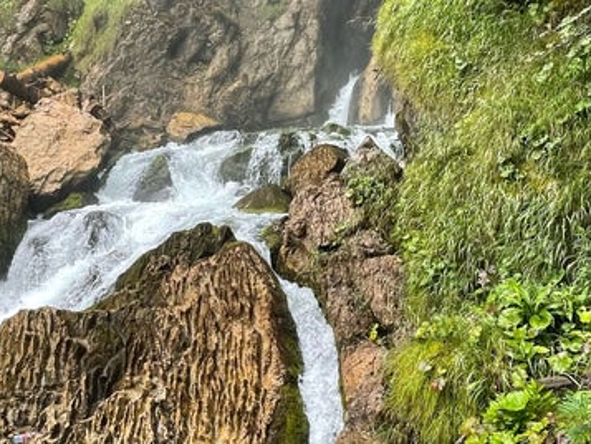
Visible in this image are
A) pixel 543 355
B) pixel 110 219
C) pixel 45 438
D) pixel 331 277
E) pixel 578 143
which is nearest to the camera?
pixel 543 355

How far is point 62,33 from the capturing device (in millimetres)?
20351

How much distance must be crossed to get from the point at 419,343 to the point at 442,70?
3.04m

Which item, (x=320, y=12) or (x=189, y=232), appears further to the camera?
(x=320, y=12)

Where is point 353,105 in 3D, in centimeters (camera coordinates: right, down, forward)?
(179, -371, 2022)

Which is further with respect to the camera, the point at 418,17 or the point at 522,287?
the point at 418,17

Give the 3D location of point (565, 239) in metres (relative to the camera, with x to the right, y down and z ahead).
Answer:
(1.75, 0.11, 4.34)

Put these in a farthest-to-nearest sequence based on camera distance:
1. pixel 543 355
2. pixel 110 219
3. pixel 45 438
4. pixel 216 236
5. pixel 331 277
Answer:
pixel 110 219 → pixel 216 236 → pixel 331 277 → pixel 45 438 → pixel 543 355

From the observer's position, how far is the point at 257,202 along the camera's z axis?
11.6 metres

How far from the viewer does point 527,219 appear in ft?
15.2

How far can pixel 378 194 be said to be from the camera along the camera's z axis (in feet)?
23.6

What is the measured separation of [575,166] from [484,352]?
1525 millimetres

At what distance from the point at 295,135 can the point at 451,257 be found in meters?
10.3

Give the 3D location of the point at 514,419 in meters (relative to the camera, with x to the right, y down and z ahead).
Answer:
(1.15, 1.05, 3.48)

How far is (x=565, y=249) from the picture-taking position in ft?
14.2

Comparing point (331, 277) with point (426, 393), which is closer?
point (426, 393)

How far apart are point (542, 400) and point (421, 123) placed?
3828 mm

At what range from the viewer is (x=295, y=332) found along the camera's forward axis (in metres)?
6.60

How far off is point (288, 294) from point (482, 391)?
3.67 m

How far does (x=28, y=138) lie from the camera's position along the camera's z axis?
13932 millimetres

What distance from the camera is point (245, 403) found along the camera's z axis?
5697 mm

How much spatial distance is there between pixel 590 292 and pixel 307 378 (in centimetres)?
287

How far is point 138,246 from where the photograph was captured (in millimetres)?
10694
